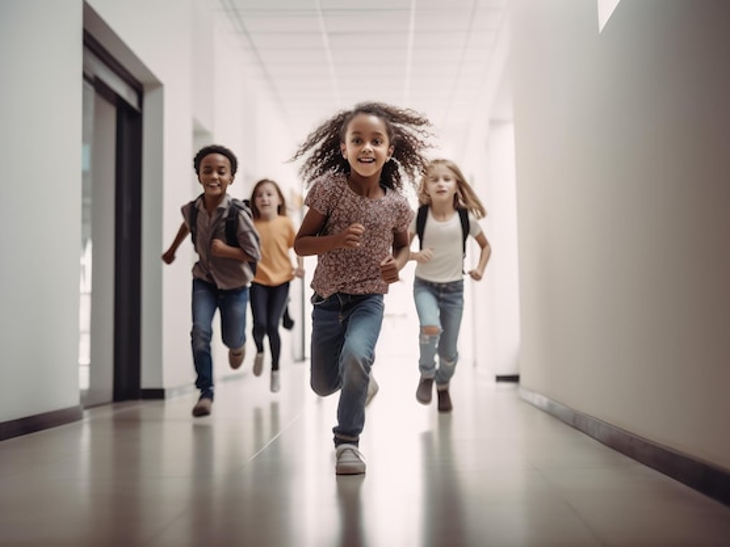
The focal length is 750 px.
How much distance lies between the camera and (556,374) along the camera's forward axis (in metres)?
4.14

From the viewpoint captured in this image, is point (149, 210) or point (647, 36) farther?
point (149, 210)

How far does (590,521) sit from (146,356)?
14.2ft

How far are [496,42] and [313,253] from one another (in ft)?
18.0

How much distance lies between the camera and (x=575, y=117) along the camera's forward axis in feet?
11.5

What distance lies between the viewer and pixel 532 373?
490cm

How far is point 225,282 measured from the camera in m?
4.38

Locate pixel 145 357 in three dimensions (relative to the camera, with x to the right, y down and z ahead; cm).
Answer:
(-161, 62, 553)

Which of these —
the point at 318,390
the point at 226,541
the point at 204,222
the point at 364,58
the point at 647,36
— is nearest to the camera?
the point at 226,541

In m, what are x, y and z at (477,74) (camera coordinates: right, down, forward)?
(1.26, -2.24, 8.41)

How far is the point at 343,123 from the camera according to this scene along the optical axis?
2.91m

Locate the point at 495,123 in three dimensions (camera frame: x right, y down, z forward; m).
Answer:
(1.33, -1.52, 7.63)

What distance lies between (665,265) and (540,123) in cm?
214

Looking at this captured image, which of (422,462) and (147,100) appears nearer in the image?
(422,462)

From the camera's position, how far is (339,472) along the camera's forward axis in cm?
243

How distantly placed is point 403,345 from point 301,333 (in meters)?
2.69

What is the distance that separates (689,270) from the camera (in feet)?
7.09

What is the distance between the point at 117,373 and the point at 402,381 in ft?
8.83

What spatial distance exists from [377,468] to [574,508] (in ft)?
2.63

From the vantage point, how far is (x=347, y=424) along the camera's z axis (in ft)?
8.59

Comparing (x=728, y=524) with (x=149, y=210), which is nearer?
(x=728, y=524)

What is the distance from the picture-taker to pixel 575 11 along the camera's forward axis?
11.6 ft

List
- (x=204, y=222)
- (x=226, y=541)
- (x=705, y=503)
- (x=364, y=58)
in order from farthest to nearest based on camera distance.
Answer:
(x=364, y=58) > (x=204, y=222) > (x=705, y=503) > (x=226, y=541)
